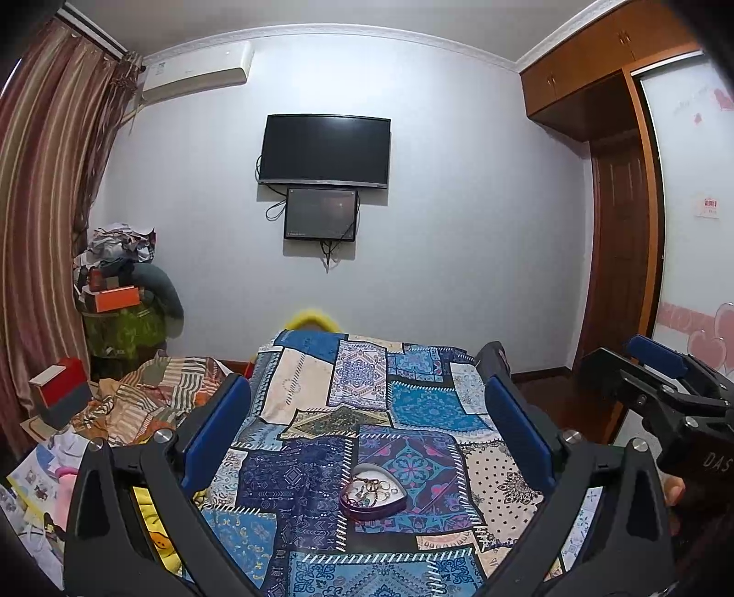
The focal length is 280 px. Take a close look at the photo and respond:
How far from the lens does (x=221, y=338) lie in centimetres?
162.1

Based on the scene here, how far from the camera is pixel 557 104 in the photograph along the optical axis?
4.056 ft

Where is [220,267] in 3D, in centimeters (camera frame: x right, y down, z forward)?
(-89.7, -17.1, 154.6)

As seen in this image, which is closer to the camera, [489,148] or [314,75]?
[314,75]

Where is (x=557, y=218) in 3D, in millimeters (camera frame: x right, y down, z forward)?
(1441, -584, 1739)

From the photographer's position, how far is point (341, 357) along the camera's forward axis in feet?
3.038

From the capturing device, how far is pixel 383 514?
0.324 metres

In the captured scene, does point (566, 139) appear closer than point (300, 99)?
No

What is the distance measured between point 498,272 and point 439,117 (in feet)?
3.629

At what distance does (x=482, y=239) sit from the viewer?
1698mm

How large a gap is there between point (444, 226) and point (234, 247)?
1.281 meters

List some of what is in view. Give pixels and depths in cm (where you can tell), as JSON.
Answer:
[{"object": "yellow plush", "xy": [158, 542]}, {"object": "red-and-grey box", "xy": [62, 391]}, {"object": "purple heart-shaped box", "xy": [367, 512], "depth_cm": 31.9}, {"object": "blue patchwork cloth", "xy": [298, 482], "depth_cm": 37.4}]

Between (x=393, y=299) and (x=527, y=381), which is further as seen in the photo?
(x=527, y=381)

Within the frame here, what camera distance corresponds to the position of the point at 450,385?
34.55 inches

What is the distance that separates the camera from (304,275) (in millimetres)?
1620

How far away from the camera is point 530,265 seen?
5.821ft

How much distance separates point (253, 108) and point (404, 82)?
38.89 inches

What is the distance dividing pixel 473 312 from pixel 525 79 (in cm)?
189.0
